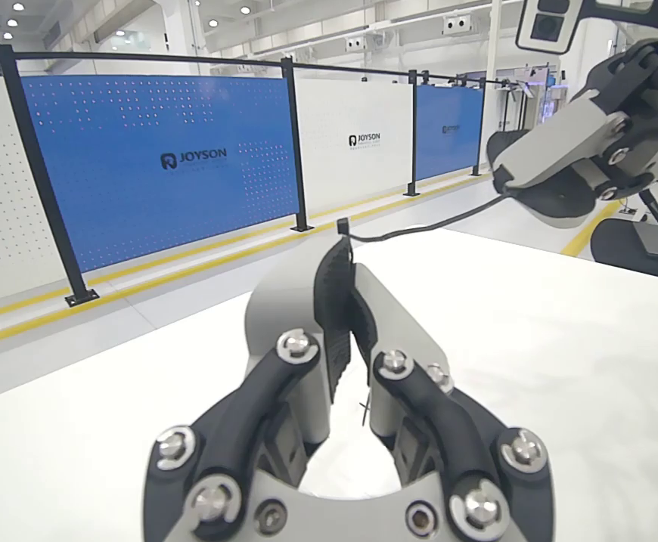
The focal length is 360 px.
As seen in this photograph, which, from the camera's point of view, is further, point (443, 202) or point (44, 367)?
point (443, 202)

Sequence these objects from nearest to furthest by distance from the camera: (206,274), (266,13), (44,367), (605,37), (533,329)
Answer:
(533,329) < (44,367) < (206,274) < (605,37) < (266,13)

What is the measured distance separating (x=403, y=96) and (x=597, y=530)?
3255mm

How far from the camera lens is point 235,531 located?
59mm

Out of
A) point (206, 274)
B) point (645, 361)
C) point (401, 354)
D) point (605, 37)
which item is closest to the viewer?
point (401, 354)

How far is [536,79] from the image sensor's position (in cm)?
386.2

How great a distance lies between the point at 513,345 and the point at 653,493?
182 millimetres

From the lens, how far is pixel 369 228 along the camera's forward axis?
8.739 ft

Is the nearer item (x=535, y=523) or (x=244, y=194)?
(x=535, y=523)

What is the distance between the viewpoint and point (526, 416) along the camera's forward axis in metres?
0.298

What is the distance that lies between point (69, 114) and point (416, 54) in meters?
5.202

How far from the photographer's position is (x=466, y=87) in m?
3.448

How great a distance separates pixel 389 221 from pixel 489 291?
229.7 centimetres

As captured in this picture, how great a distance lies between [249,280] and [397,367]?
1956 millimetres

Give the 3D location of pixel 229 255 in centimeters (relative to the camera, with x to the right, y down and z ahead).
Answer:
(-62.9, -9.7, 232.2)

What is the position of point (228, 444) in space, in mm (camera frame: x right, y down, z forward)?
(-20, 34, 71)

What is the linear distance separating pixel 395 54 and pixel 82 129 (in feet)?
16.784

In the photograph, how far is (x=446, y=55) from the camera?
5213 millimetres

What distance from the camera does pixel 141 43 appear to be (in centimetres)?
553.8

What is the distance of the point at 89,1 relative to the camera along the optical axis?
510.7 centimetres

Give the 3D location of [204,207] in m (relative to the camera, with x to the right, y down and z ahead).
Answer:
(-0.743, -0.382, 2.179)

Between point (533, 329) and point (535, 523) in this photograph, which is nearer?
point (535, 523)

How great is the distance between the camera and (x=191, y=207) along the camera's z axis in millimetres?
2125
